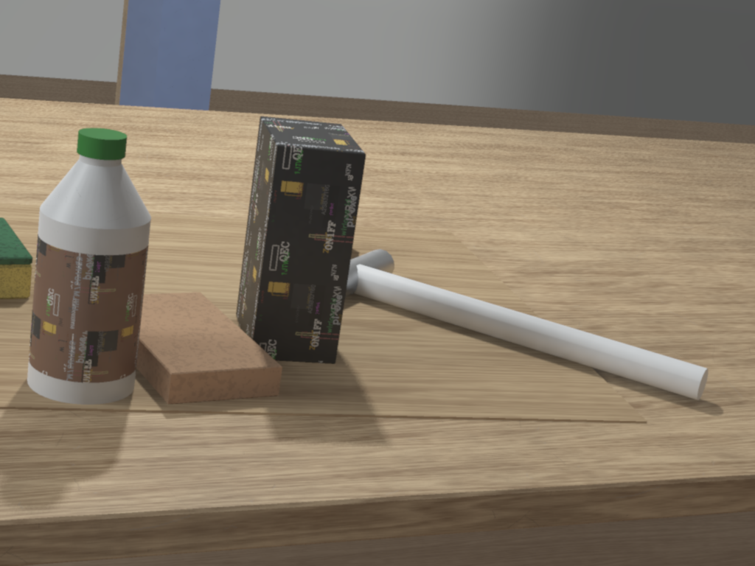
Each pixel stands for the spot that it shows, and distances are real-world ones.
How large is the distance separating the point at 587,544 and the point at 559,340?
1.371m

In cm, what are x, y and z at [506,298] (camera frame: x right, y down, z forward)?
(11.3, 1.3, 121.6)

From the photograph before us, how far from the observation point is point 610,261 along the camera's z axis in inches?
54.48

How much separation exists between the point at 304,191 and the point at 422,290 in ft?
0.665

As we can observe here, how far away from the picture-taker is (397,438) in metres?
0.902

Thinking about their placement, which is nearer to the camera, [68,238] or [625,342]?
[68,238]

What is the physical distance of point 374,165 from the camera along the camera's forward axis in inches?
64.35

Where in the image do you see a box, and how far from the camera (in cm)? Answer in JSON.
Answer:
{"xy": [200, 352], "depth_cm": 93.0}

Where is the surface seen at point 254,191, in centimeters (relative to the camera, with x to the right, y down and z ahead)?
(-9.1, -6.8, 102.6)

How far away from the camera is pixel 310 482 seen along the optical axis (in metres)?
0.825

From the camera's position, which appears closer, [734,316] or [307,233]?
[307,233]

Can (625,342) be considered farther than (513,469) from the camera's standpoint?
Yes

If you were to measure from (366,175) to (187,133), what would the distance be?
233mm

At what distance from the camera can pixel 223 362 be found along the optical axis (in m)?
0.919

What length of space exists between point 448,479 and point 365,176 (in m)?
0.762

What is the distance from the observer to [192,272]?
115.8cm

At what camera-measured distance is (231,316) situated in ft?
3.511

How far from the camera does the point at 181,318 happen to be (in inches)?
38.82
